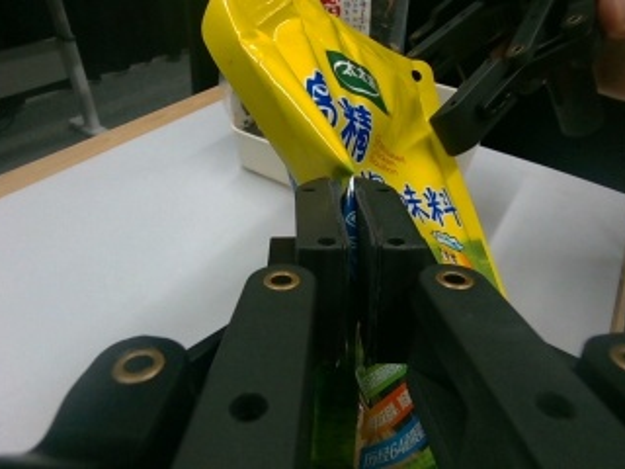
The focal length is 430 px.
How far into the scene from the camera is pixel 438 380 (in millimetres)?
78

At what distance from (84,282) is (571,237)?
1.416 feet

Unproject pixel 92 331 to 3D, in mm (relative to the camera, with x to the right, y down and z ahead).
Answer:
(-153, 67, 295)

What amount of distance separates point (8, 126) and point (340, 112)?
223.3cm

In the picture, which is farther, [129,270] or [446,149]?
[129,270]

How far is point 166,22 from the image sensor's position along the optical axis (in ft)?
7.860

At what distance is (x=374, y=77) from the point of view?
0.166 meters

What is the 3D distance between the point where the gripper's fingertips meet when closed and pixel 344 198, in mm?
9

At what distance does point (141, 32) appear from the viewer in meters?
2.312

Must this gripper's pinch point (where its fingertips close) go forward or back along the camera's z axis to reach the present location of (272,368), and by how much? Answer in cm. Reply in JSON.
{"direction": "back", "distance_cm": 5.1}

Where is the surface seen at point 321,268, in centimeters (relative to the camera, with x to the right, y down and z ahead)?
(0.2, 0.7, 8.2)

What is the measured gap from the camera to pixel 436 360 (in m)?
0.077

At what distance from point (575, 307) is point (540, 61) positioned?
228mm

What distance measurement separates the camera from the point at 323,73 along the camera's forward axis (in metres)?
0.141

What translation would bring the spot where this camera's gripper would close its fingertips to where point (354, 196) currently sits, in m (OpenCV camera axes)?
(0.006, -0.005, 0.002)

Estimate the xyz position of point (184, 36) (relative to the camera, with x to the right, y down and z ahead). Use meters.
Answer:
(-0.764, -1.184, 2.526)

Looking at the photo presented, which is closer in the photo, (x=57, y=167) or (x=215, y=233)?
(x=215, y=233)

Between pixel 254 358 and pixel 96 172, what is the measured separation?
452 millimetres

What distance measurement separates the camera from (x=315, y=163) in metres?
0.128

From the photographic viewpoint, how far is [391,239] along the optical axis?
8.4 cm

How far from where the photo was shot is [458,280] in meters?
0.077

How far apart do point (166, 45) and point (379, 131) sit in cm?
269.3

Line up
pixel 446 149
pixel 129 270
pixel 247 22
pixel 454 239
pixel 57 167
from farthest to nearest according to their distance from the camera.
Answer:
pixel 57 167
pixel 129 270
pixel 446 149
pixel 454 239
pixel 247 22

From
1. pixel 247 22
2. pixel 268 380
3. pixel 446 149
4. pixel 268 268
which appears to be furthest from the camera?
pixel 446 149

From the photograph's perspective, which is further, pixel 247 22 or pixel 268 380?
pixel 247 22

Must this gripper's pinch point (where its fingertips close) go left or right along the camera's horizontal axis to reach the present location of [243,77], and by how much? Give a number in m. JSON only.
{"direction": "left", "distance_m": 0.026}

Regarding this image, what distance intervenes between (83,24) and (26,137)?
673 mm
